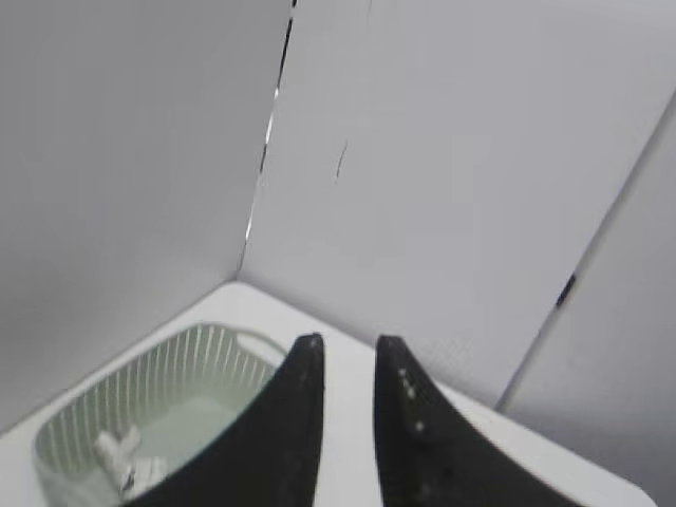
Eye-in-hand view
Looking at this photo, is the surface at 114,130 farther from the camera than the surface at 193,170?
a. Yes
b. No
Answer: b. No
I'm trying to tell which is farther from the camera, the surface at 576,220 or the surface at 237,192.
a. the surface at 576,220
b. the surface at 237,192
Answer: b. the surface at 237,192
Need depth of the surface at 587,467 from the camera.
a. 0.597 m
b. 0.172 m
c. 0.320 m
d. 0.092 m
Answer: a. 0.597 m
